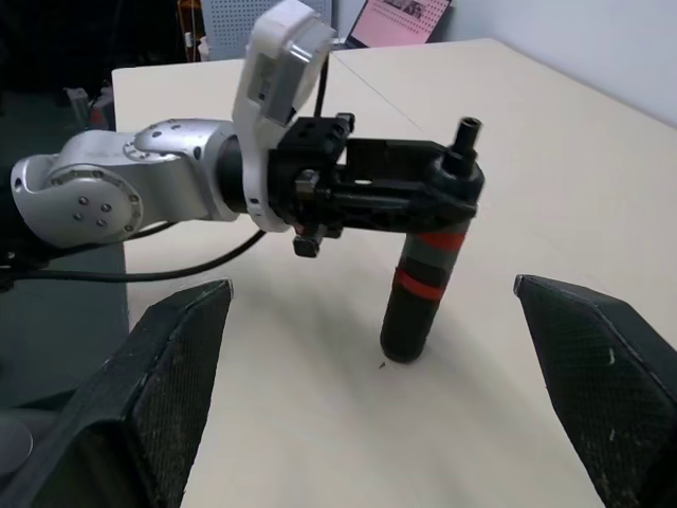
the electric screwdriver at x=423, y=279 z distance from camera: 24.4cm.
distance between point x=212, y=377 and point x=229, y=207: 18.1cm.
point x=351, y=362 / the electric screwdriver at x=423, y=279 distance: 9.3cm.
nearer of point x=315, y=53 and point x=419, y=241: Point x=315, y=53.
